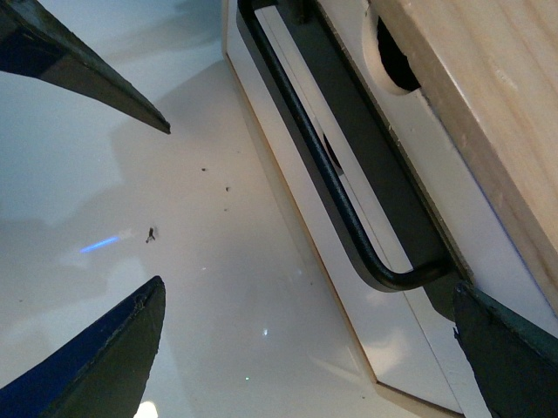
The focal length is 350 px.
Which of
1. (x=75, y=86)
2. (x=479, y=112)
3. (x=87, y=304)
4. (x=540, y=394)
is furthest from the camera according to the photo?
(x=87, y=304)

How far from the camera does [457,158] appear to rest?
0.394ft

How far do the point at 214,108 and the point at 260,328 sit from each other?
0.211m

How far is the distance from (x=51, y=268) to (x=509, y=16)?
1.075ft

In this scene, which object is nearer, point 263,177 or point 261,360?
point 261,360

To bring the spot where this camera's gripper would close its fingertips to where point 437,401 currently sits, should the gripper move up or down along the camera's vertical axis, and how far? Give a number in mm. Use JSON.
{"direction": "down", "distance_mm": 83}

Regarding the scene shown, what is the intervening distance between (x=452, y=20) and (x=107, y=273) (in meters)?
0.283

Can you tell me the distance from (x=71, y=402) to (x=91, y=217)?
262mm

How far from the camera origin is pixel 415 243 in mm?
151

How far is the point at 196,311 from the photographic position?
0.286 meters

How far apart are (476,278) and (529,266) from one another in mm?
25

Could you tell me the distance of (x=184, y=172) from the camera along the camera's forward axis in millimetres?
317

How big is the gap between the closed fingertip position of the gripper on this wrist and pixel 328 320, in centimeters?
21.5

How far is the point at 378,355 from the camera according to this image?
25.2cm

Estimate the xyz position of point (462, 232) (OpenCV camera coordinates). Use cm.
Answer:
(6.9, 0.7, 12.9)

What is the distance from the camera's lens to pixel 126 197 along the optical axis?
302 millimetres

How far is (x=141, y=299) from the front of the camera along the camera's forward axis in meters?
0.088

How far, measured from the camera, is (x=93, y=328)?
0.077 m

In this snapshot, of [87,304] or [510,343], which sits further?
[87,304]

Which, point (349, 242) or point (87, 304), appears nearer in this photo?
point (349, 242)

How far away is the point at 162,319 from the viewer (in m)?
0.099

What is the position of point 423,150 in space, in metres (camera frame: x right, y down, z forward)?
(0.056, -0.024, 0.134)

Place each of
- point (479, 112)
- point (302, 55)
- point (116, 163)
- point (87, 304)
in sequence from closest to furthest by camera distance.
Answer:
point (479, 112) → point (302, 55) → point (87, 304) → point (116, 163)

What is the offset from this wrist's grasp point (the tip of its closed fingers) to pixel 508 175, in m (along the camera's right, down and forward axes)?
(0.062, -0.034, 0.004)

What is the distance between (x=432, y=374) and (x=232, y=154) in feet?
0.784

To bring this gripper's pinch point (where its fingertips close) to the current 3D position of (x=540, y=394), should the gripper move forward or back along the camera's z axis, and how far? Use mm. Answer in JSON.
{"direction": "back", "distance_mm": 29}

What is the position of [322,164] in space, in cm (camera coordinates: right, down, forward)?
(1.8, -2.1, 14.7)
